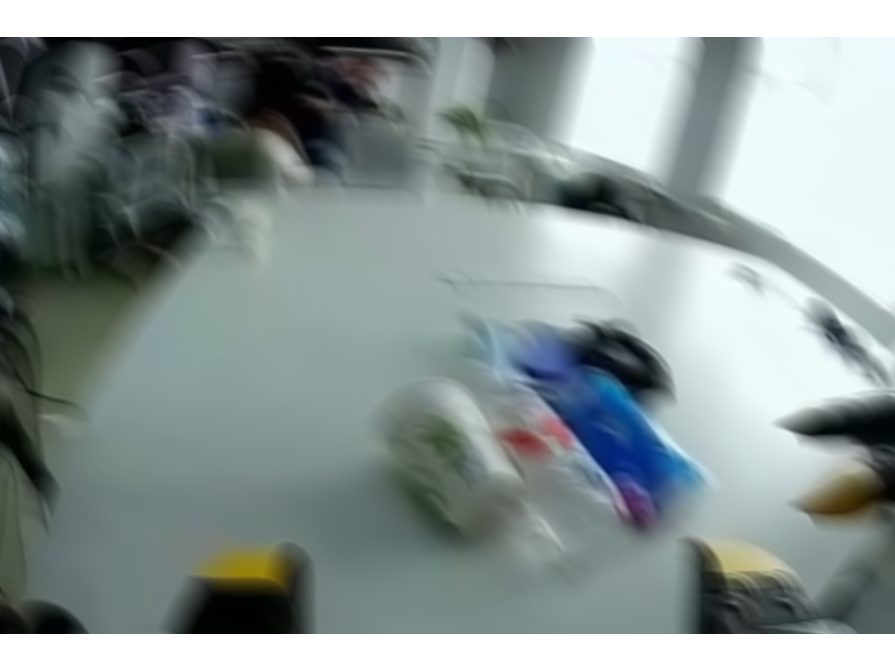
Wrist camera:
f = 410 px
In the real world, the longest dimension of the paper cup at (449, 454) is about 9cm.
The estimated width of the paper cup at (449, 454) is 6cm.
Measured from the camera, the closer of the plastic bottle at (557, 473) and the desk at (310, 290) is the plastic bottle.
